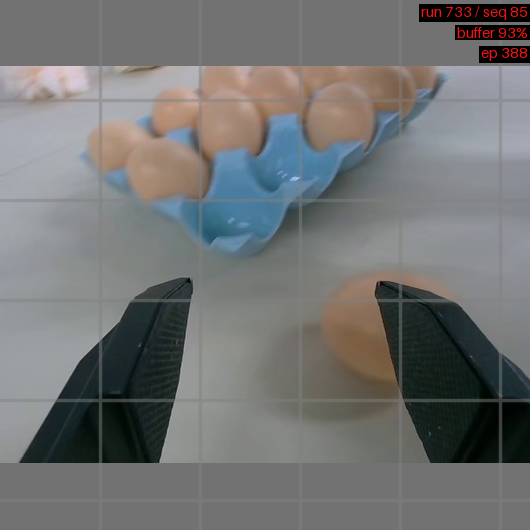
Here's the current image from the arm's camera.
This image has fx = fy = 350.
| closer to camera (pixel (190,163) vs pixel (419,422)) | pixel (419,422) |
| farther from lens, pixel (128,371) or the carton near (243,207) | the carton near (243,207) |
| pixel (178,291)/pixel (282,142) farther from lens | pixel (282,142) |
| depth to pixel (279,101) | 21.7cm |
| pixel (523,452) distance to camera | 5.7cm |
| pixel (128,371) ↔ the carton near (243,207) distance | 14.0cm |
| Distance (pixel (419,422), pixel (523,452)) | 2.3cm |
